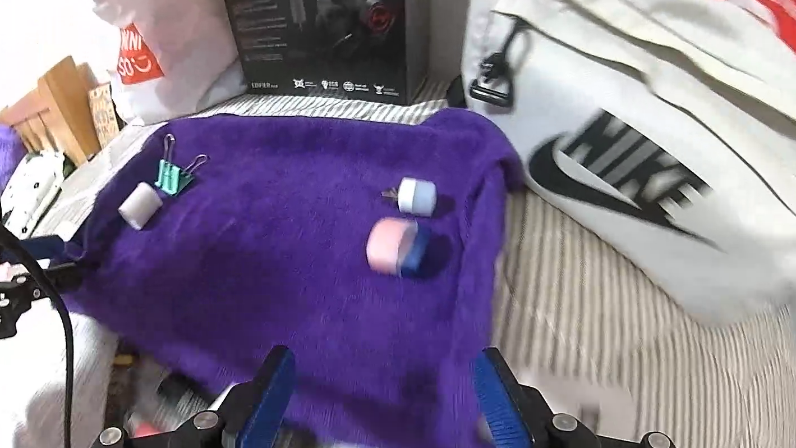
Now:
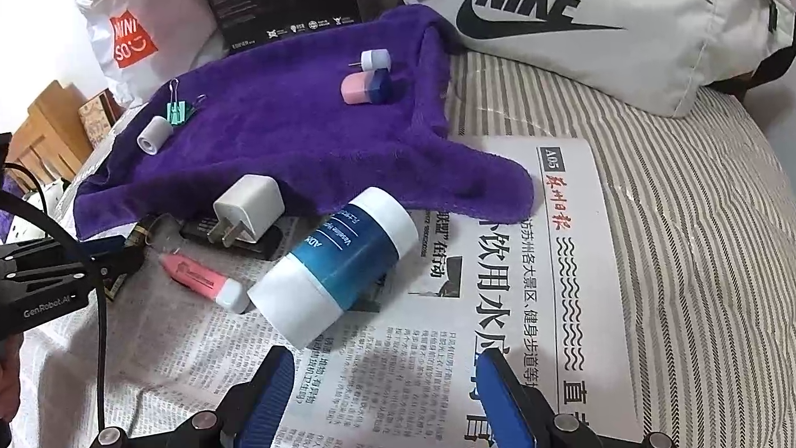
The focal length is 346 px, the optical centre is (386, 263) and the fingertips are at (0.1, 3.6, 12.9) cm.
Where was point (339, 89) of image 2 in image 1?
[364, 244]
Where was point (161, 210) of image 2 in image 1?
[138, 344]
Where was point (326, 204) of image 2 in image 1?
[327, 438]
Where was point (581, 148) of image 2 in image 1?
[623, 412]
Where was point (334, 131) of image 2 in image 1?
[345, 301]
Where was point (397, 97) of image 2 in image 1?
[434, 269]
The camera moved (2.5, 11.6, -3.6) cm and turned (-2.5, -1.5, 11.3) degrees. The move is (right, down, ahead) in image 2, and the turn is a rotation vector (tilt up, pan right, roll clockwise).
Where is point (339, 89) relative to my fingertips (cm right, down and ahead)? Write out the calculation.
Same point in image 1: (364, 244)
Lens distortion: too large to triangulate
Estimated depth ≈ 26.9 cm
Right of the camera ≈ -4.1 cm
Down from the camera ≈ -15.0 cm
From the fingertips = (right, down, depth) - fingertips = (-4.1, -15.0, 26.9) - (0.1, 3.6, 12.9) = (-4.2, -18.6, 14.0) cm
If I closed now, would that point be between the fingertips? no
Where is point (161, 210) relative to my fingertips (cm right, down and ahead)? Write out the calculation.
Same point in image 1: (138, 344)
Lens distortion: too large to triangulate
Estimated depth ≈ 21.7 cm
Right of the camera ≈ -16.9 cm
Down from the camera ≈ -4.0 cm
From the fingertips = (right, down, depth) - fingertips = (-16.9, -4.0, 21.7) - (0.1, 3.6, 12.9) = (-17.0, -7.6, 8.8) cm
If I closed now, would that point be between the fingertips? no
